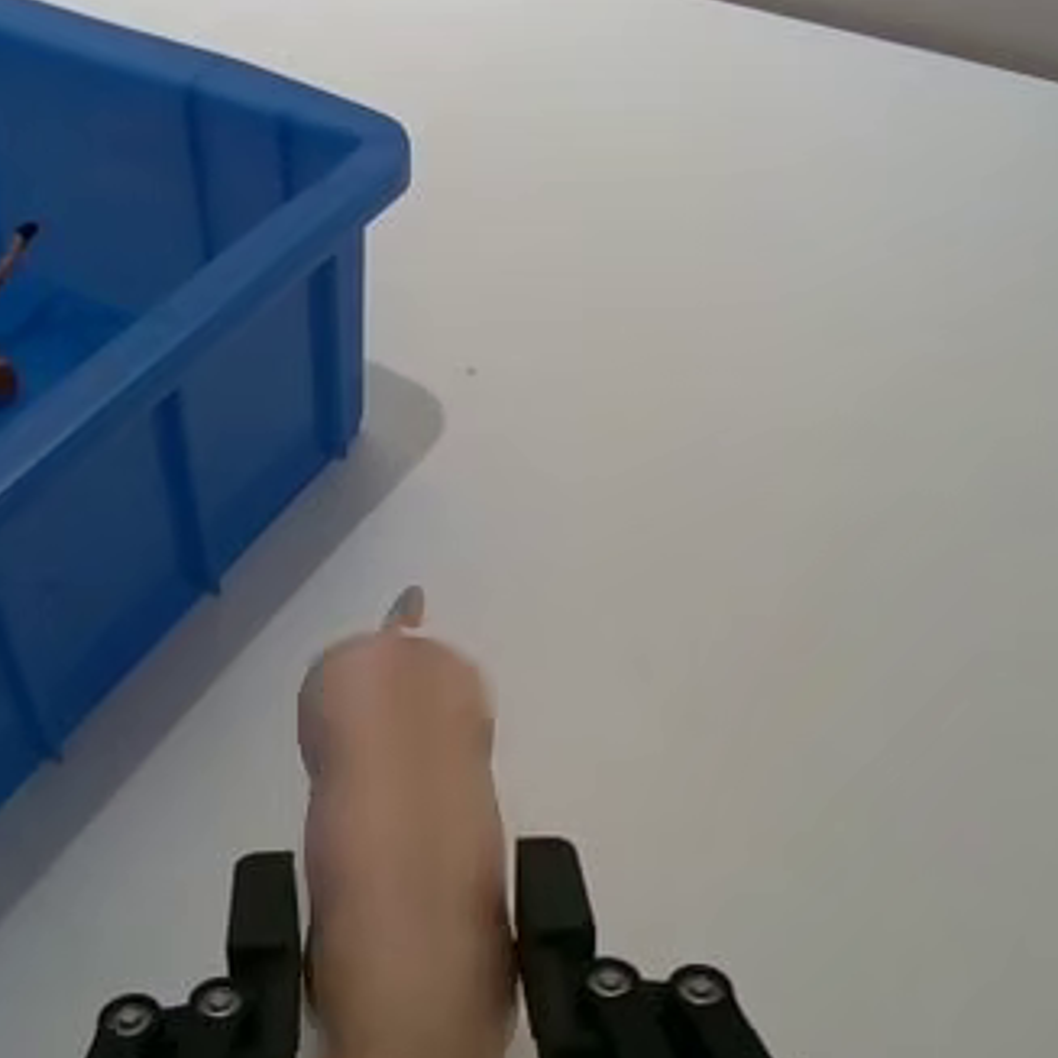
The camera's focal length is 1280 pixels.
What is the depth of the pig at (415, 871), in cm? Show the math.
Actual size: about 2.7 cm
Opposite edges: (304, 878), (507, 866)
Apparent size = sqrt((507 - 304)^2 + (878 - 866)^2) = 203 px
Depth = focal length * actual size / apparent size = 1280 * 2.7 / 203 = 17.0 cm
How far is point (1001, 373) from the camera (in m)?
0.302
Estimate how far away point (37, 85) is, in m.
0.281
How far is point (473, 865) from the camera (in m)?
0.169
